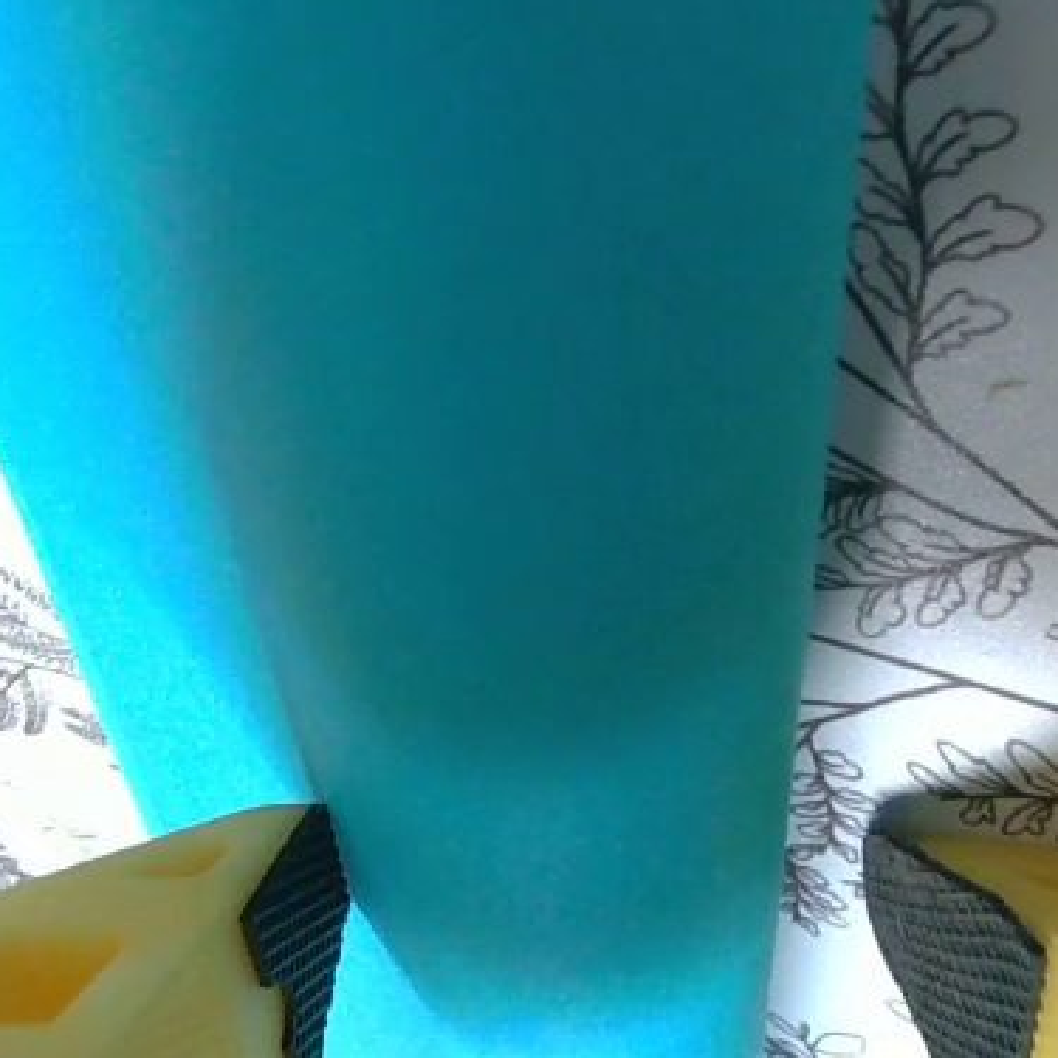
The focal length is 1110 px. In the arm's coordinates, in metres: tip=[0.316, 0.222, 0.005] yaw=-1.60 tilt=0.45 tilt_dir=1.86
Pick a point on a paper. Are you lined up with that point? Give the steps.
Paper: at (424, 317)
Where the gripper would land: (642, 847)
Offset right in the image ≈ -0.011 m
Offset up in the image ≈ 0.050 m
Image right, in the arm's axes = (cos(yaw), sin(yaw)) = (cos(-1.60), sin(-1.60)) = (-0.029, -1.000)
Image up, in the arm's axes = (-sin(yaw), cos(yaw)) = (1.000, -0.029)
Move = offset right · image right + offset up · image up = -0.011 · (-0.029, -1.000) + 0.050 · (1.000, -0.029) = (0.050, 0.010) m
Goal = tip + move = (0.316, 0.222) + (0.050, 0.010) = (0.366, 0.232) m
Distance to move = √(0.050² + 0.010²) = 0.051 m
Lined up (within 0.02 m)? 0.051 ≥ 0.02, so no
